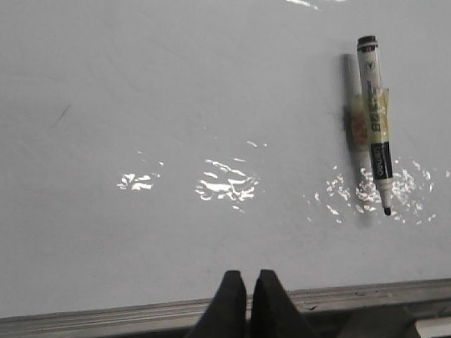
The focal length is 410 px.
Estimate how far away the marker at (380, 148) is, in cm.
30.7
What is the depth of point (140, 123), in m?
0.273
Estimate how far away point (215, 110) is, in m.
0.289
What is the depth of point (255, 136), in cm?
30.1
